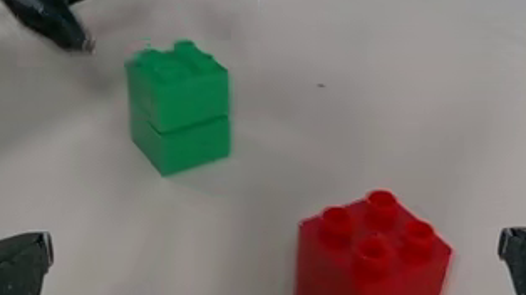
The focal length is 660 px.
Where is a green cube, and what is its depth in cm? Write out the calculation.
Position in the image: (178, 106)
Opposite edges: (176, 42), (184, 170)
Apparent span = sqrt((184 - 176)^2 + (170 - 42)^2) = 128 px
Real span: about 5.1 cm
Depth = focal length * real span / apparent span = 660 * 5.1 / 128 = 26.3 cm
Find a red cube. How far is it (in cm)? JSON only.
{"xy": [372, 279], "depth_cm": 16.8}
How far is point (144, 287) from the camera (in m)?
0.216
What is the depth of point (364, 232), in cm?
18.3
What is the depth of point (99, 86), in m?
0.320
